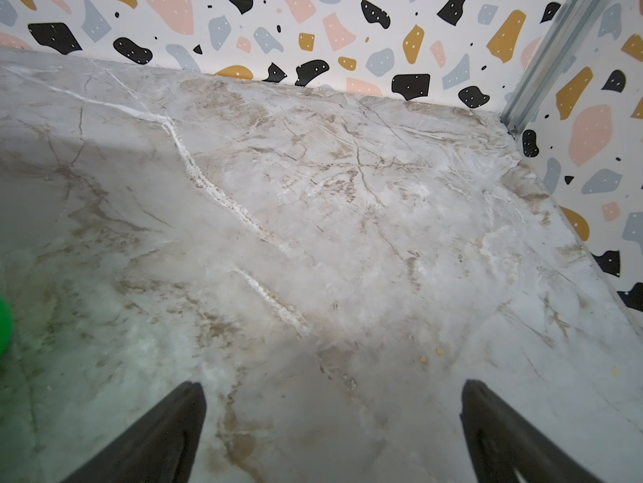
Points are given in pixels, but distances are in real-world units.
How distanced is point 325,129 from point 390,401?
0.263 m

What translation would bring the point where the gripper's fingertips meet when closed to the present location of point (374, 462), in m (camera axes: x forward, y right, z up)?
(0.041, 0.022, -0.054)

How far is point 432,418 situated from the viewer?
5.89 inches

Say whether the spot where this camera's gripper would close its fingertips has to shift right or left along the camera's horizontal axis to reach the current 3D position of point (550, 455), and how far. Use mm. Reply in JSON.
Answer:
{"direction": "right", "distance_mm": 48}

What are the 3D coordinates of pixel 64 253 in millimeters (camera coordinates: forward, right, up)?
(193, -176, -8)

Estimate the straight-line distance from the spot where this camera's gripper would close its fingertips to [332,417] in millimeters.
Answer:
65

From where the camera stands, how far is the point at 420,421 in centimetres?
14.8

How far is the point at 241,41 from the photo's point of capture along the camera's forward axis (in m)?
0.375

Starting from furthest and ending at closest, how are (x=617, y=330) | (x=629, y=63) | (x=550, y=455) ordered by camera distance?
(x=629, y=63) → (x=617, y=330) → (x=550, y=455)

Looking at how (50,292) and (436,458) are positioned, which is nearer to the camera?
(436,458)

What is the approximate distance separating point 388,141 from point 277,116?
132 millimetres

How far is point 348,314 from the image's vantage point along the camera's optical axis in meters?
0.182

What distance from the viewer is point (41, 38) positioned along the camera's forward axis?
0.387m

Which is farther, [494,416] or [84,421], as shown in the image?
[84,421]

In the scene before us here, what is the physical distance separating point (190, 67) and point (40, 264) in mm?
329

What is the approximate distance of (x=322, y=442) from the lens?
140 mm

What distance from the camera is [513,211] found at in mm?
257

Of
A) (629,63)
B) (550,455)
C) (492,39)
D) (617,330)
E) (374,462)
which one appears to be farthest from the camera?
(492,39)

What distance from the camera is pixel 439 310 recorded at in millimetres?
189

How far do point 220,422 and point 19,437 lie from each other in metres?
0.091

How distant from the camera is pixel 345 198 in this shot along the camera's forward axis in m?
0.248

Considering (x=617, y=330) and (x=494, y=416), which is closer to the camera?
(x=494, y=416)

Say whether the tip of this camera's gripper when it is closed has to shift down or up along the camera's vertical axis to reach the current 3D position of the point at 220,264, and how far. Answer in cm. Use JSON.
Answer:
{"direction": "up", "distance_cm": 3.5}

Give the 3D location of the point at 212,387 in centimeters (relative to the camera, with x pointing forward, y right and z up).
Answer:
(15.2, -6.0, -7.4)

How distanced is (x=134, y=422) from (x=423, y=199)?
255 millimetres

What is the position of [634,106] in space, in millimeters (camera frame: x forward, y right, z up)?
(264, 324, 130)

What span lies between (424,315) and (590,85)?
1.176 feet
